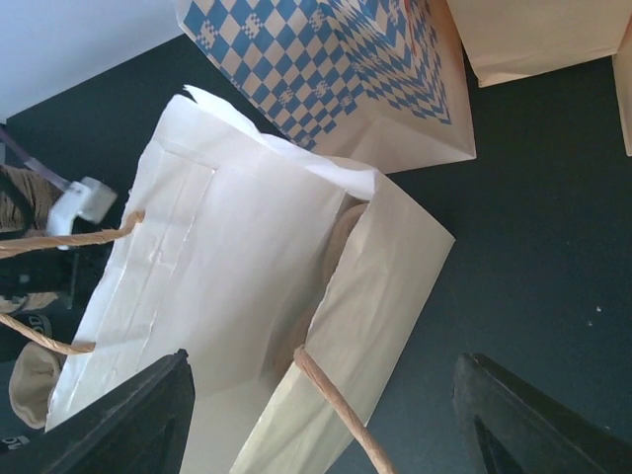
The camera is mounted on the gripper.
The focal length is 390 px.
Prompt: Less than 13 centimeters from the camera: is that where point (x=221, y=26) is? Yes or no?
Response: No.

Prompt: Less than 39 centimeters from the camera: is that where the bag @ (x=227, y=277) is? Yes or no?
Response: Yes.

Prompt: Less than 90 centimeters from the camera: is that where point (x=462, y=343) is? Yes or no?
Response: Yes.

Prompt: Less than 9.4 centimeters from the camera: is that where point (x=518, y=390) is? Yes or no?
Response: Yes.

Prompt: Less than 100 centimeters from the camera: is that where point (x=189, y=40) is? Yes or no?
Response: Yes.

Prompt: Less than 40 centimeters from the camera: is that where point (x=201, y=210) is? Yes or no?
Response: Yes.

Prompt: Which of the two, point (x=264, y=156) or point (x=490, y=53), is further from the camera?
Response: Point (x=490, y=53).

Prompt: Taking depth into account, what's the distance between point (x=490, y=53) and the bag @ (x=227, y=277)? No need to be exact.
Response: Approx. 28 centimeters.

